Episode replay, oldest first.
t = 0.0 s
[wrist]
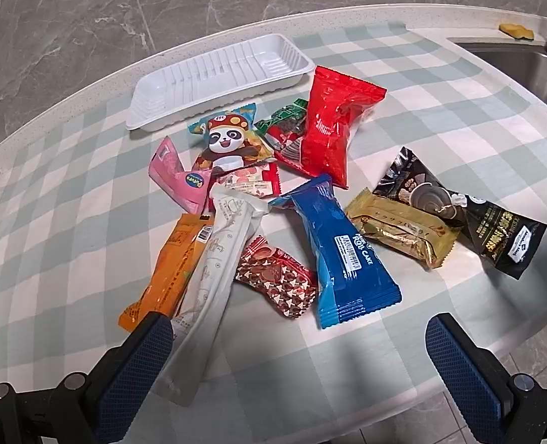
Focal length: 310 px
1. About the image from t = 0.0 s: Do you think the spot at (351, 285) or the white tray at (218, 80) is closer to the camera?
the spot at (351, 285)
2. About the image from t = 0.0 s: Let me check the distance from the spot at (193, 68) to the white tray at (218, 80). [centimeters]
8.1 cm
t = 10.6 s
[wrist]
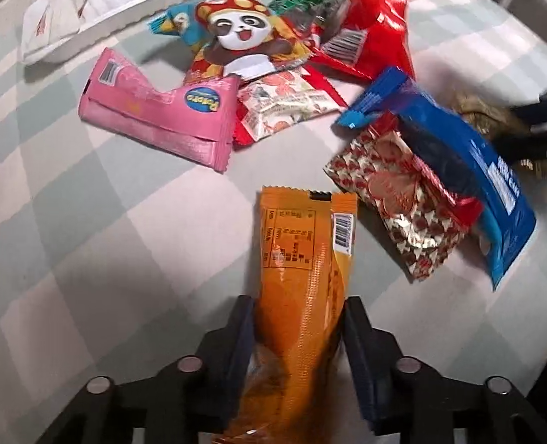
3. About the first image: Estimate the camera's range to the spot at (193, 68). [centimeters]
62.0 cm
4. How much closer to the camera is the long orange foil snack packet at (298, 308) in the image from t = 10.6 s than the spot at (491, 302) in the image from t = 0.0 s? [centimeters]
10.4 cm
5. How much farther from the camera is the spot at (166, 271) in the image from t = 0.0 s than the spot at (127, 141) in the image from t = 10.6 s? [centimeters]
8.7 cm
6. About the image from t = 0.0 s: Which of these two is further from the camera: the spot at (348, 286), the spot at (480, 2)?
the spot at (480, 2)
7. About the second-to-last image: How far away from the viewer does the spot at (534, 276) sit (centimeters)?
22.0 cm
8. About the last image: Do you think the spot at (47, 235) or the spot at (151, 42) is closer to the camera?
the spot at (47, 235)
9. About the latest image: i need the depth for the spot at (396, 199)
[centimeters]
16.2 cm
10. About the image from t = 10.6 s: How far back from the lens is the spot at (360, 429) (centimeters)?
12.7 cm
